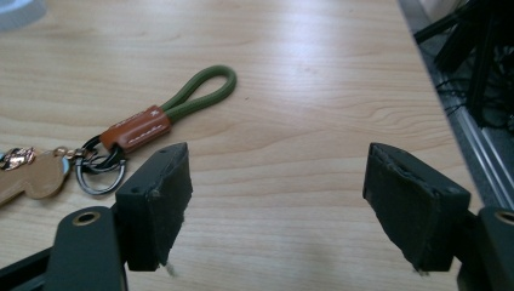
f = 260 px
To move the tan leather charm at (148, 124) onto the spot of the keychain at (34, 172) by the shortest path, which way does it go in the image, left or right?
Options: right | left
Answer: left
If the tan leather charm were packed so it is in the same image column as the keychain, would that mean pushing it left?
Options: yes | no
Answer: yes
